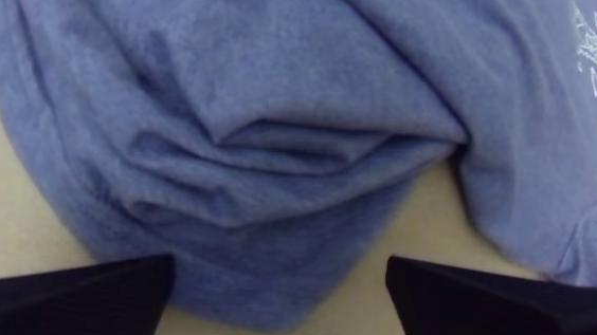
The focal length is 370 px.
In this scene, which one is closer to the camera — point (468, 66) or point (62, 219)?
point (62, 219)

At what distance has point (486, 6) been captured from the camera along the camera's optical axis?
0.143 metres

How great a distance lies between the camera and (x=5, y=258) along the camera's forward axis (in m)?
0.094

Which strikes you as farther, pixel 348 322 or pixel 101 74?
pixel 348 322

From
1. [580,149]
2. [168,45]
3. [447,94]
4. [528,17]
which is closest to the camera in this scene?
[168,45]

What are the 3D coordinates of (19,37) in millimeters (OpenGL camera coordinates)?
(-98, 47, -96)

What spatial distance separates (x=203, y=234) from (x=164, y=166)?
0.027 metres

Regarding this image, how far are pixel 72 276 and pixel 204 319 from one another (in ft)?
0.212

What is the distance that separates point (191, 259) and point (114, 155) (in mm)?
42

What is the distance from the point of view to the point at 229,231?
115 mm

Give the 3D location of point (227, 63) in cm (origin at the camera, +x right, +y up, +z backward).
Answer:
(-2.0, 3.0, -10.1)

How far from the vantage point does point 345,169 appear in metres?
0.117

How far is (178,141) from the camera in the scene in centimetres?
9.9

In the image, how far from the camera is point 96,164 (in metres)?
0.101

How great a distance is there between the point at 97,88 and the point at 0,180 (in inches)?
1.95

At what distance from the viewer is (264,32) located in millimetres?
109

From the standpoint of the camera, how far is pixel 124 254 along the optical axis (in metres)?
0.107

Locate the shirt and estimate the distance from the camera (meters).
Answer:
[251,278], 0.120 meters
